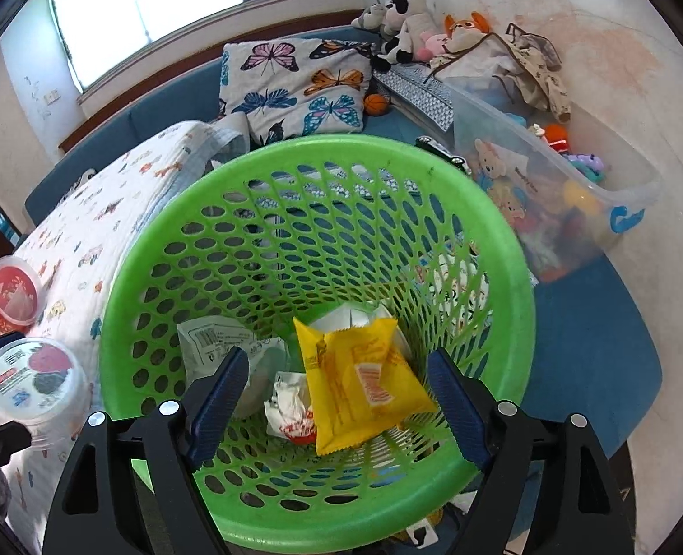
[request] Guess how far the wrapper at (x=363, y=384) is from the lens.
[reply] 6.9 inches
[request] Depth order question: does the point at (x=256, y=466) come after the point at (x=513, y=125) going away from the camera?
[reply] no
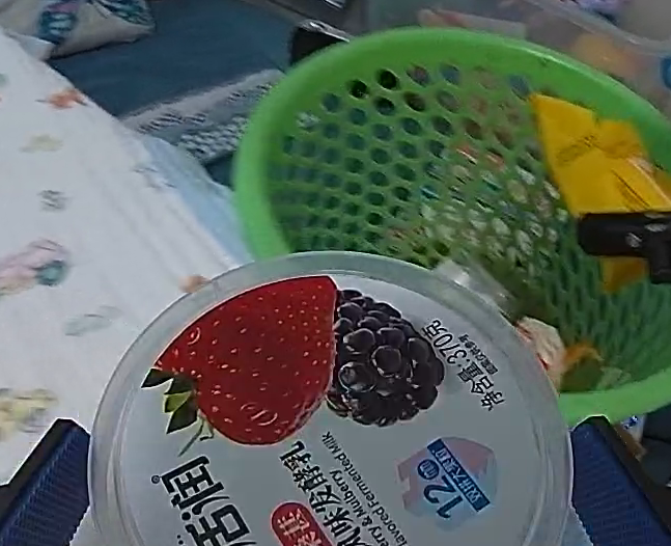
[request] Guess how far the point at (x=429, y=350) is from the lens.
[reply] 5.0 inches
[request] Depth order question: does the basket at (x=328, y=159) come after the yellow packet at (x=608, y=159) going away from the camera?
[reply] yes
